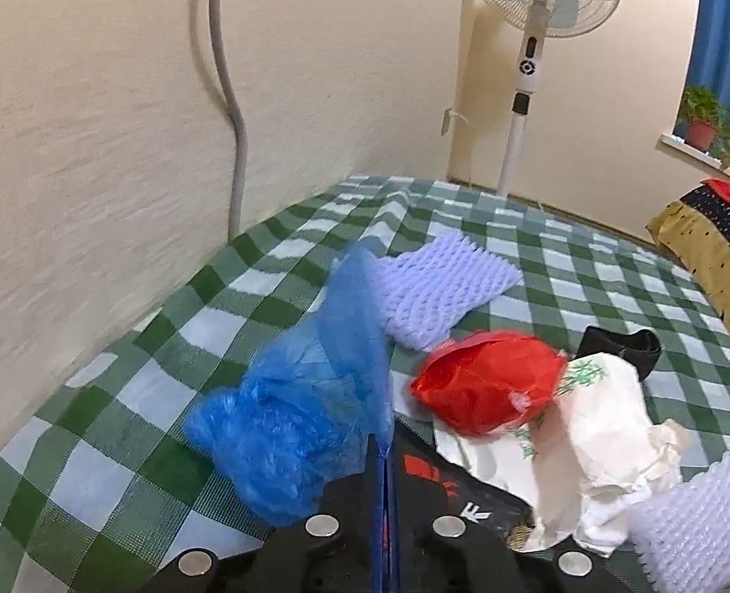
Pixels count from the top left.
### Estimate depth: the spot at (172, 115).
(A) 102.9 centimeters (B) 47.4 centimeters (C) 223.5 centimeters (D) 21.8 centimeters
D

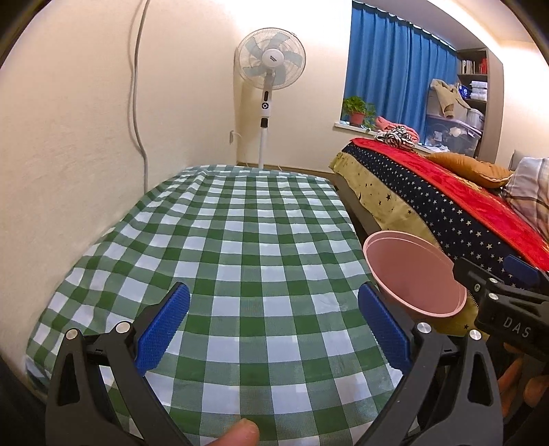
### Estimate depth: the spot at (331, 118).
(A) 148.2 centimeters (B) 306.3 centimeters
A

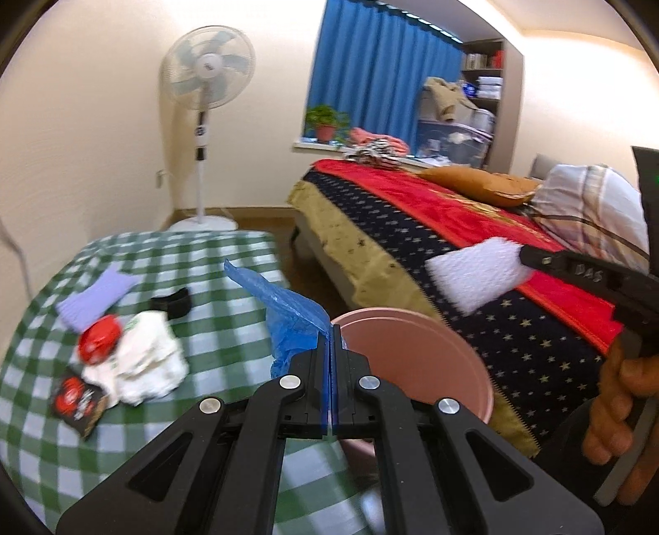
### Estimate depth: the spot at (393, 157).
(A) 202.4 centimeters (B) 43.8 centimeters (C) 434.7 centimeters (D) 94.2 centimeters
D

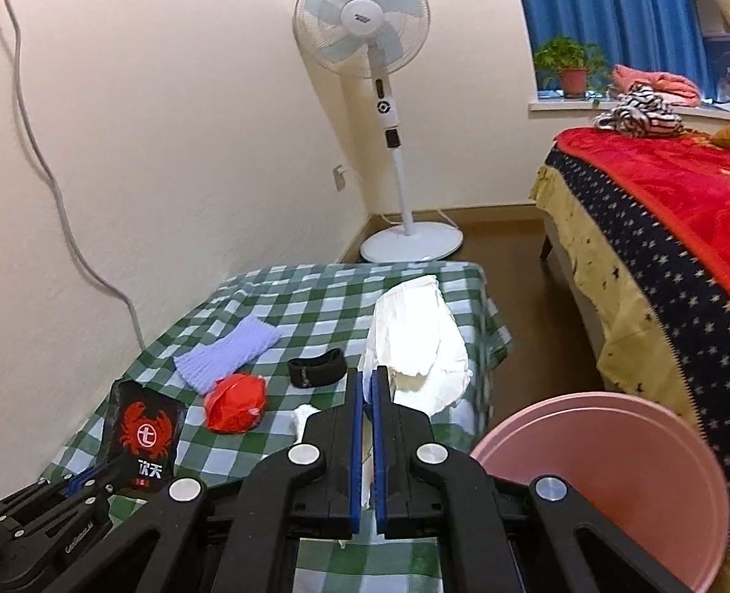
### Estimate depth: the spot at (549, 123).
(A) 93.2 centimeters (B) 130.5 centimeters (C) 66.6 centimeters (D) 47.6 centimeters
B

